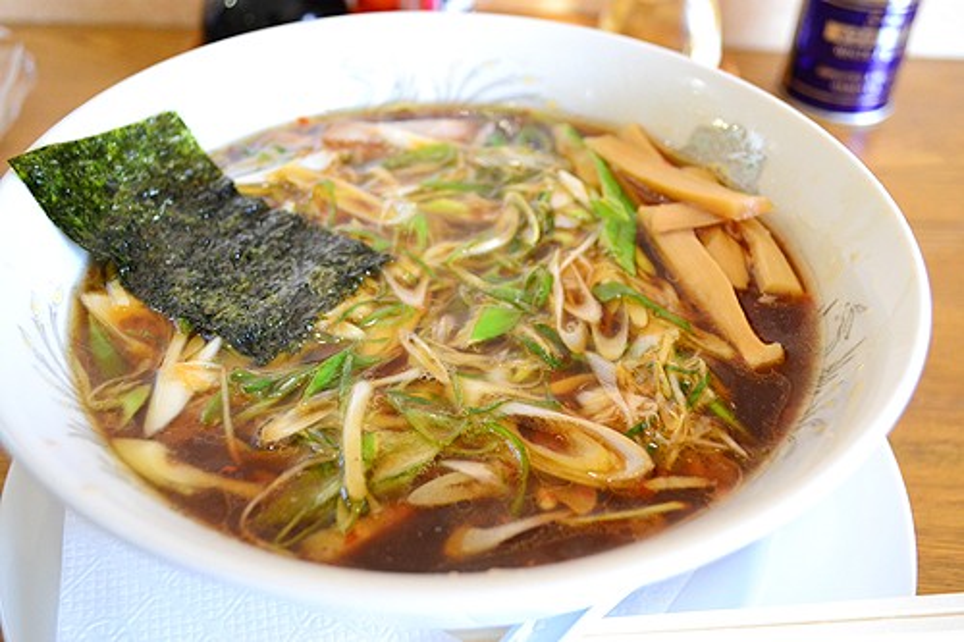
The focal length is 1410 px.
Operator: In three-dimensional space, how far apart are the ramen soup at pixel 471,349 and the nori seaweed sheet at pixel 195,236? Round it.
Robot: Approximately 8 cm
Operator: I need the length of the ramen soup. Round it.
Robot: Approximately 16 cm
